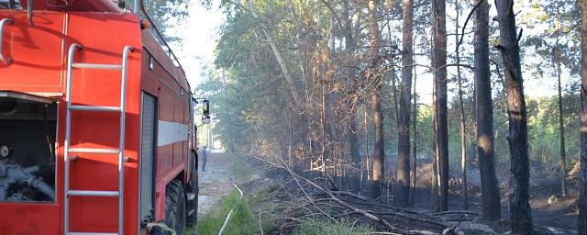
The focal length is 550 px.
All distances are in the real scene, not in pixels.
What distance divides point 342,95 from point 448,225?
697cm

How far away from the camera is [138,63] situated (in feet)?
16.5

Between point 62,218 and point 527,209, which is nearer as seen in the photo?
point 62,218

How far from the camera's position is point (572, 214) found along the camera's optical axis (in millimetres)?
25469

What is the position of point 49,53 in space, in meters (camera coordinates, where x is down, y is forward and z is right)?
(-0.57, 4.94, -2.20)

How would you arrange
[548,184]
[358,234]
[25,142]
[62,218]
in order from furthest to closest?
[548,184], [358,234], [25,142], [62,218]

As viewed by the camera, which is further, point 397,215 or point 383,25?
point 383,25

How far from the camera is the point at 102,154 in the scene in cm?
489

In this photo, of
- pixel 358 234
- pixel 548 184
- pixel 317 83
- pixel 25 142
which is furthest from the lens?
pixel 548 184

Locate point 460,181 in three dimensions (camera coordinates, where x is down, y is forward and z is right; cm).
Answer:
(396, 3397, 1039)

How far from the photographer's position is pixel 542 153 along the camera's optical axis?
139 ft

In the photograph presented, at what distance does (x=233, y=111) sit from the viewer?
2264 inches

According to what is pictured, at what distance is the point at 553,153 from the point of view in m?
41.5

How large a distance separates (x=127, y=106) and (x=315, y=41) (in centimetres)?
1886

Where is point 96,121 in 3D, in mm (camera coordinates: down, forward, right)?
(37, 4887, -1756)

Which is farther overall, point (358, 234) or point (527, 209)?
point (527, 209)

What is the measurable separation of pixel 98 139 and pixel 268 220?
6031mm

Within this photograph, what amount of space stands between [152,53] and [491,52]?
31.4 metres

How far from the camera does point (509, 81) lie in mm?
10828

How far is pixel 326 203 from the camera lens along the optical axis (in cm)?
1169

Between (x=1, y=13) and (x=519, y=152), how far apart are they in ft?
30.2

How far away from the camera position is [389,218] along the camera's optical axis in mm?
11312

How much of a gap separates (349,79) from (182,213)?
10.1m
